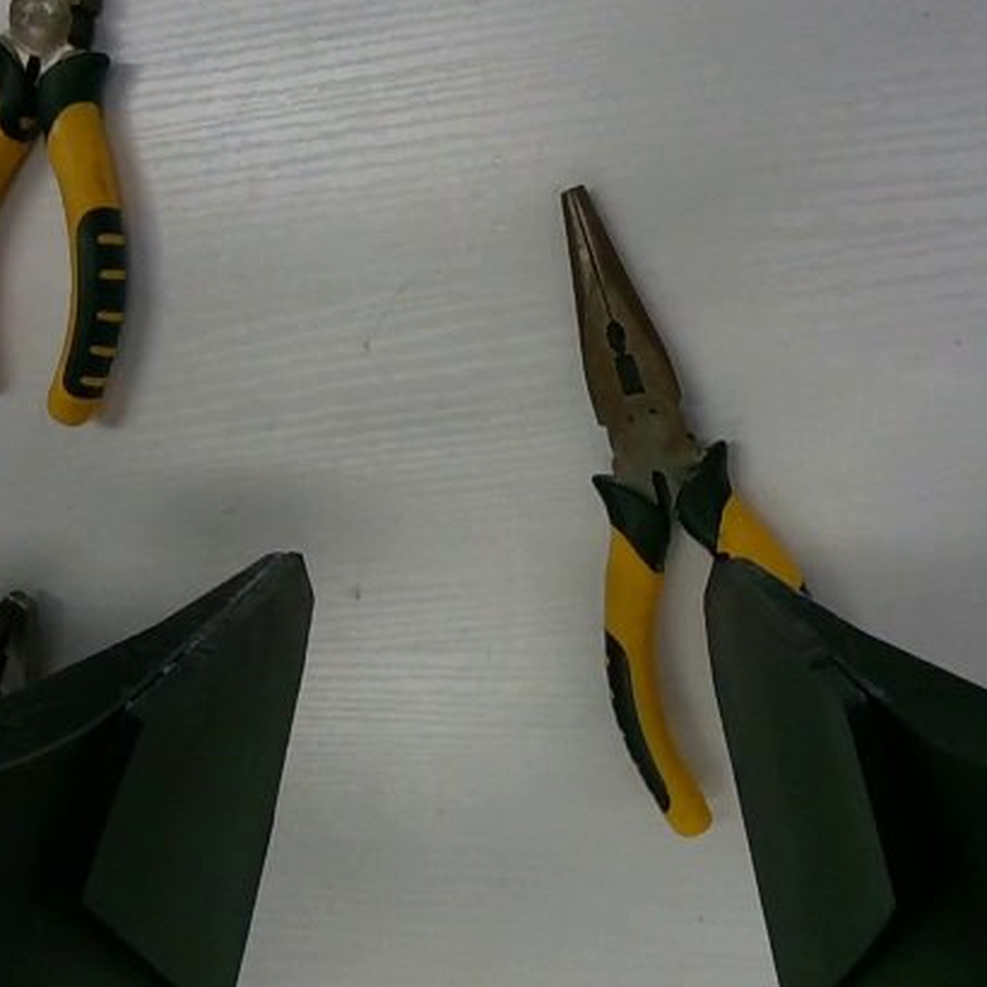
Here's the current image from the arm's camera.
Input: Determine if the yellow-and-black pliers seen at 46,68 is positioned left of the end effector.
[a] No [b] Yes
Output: [b] Yes
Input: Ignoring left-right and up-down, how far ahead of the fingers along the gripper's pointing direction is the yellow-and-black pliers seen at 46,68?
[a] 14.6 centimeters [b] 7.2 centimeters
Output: [a] 14.6 centimeters
